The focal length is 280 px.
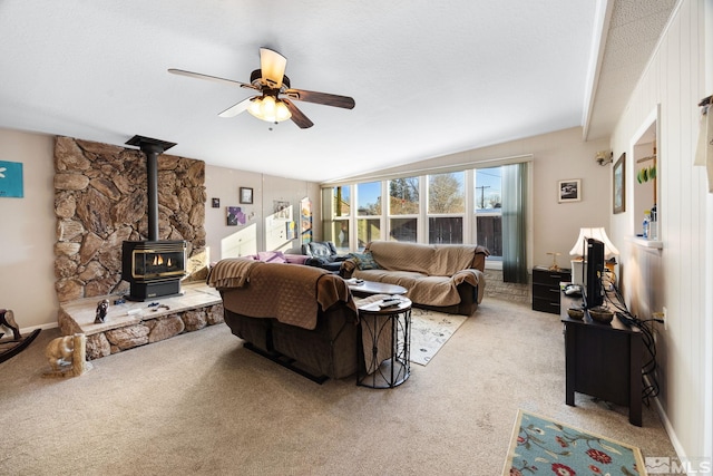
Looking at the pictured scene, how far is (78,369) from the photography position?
245cm

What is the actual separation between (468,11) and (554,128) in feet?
10.5

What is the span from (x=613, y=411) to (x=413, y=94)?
10.5 feet

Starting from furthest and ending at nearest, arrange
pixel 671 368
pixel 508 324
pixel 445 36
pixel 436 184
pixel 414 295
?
pixel 436 184 → pixel 414 295 → pixel 508 324 → pixel 445 36 → pixel 671 368

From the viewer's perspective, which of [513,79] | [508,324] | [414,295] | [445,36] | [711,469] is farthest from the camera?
[414,295]

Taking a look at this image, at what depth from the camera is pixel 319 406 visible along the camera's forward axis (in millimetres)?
1979

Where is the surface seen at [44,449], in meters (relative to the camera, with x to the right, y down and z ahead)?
(-1.79, 1.21, 1.63)

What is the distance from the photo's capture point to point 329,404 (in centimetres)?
201

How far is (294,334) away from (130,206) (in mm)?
3486

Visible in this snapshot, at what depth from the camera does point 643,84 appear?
7.55ft

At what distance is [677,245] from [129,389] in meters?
3.82

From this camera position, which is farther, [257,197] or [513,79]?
[257,197]

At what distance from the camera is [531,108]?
3.58 meters

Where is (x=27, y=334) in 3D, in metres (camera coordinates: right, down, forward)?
(-3.87, 1.14, 3.34)

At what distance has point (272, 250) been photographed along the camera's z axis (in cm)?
597

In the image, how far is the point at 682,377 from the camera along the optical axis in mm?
1525

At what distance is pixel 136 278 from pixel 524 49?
4902mm

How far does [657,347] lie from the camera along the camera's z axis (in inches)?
76.1

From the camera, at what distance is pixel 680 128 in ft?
5.16

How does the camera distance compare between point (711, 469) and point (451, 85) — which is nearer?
point (711, 469)

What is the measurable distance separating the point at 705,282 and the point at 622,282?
231 centimetres

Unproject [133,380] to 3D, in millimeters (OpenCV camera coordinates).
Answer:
(-1860, 1187, 2361)

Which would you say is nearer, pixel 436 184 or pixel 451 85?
pixel 451 85
